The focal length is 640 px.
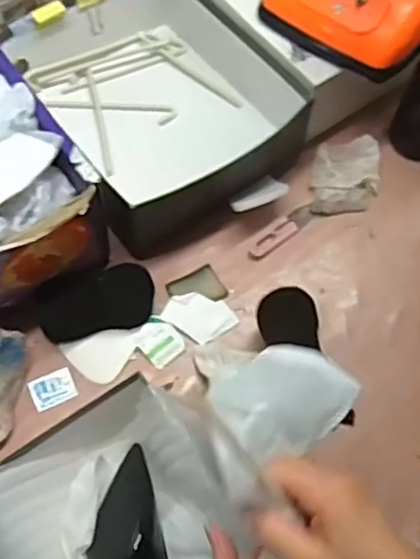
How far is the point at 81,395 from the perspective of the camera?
0.677 metres

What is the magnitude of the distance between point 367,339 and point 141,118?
1.312 ft

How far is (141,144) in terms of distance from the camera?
2.697 ft

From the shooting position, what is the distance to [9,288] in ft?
2.165

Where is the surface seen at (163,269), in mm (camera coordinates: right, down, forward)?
(-55, -9, 750)

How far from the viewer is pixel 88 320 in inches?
27.70

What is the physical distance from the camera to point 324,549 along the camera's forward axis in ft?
1.181

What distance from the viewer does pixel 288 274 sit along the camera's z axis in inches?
29.93

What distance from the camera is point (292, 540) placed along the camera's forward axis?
1.200 ft

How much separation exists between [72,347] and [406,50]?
49.7 cm

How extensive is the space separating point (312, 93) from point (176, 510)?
47.6 cm

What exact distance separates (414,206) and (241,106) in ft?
0.834

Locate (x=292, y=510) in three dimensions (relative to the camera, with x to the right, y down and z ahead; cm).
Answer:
(4.8, 13.8, 37.5)

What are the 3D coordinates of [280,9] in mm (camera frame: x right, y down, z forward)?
(79, -304, 754)

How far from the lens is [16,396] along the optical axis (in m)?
0.666

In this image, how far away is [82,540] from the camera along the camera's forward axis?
55.8 cm
